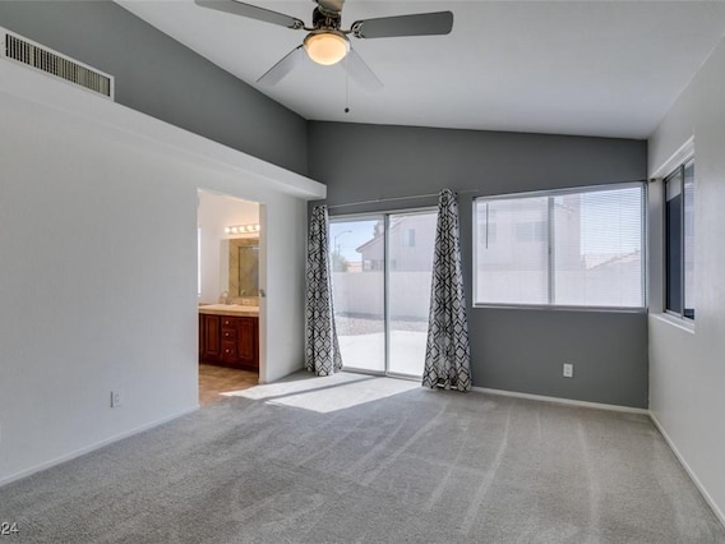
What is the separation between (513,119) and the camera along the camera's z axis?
3648 mm

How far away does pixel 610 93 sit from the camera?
275 centimetres

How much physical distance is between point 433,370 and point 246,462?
229cm

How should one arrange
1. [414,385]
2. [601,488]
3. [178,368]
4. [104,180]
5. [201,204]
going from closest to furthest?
[601,488], [104,180], [178,368], [414,385], [201,204]

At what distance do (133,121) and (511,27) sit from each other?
257cm

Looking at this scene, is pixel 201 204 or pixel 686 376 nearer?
pixel 686 376

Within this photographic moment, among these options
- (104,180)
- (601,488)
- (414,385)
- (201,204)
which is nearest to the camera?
(601,488)

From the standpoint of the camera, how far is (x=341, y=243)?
202 inches

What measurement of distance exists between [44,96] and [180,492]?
2.49m

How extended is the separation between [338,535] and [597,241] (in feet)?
11.3

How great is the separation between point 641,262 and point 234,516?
389 cm

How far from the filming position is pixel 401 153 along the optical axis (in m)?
4.62

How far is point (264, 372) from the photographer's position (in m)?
4.57

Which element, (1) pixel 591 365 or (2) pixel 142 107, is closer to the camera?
(2) pixel 142 107

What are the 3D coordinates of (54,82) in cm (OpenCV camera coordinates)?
(-187, -115, 229)

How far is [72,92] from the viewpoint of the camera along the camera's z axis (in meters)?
2.37

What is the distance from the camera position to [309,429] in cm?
320

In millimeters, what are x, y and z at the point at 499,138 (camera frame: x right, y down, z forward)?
(1456, -1419, 4102)

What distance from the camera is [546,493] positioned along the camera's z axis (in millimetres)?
2295

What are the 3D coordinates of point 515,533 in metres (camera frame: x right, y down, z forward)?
(0.77, 1.32, 1.95)

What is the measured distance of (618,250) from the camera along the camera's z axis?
368 cm

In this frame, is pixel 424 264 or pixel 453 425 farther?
pixel 424 264

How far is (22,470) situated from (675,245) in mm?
5031
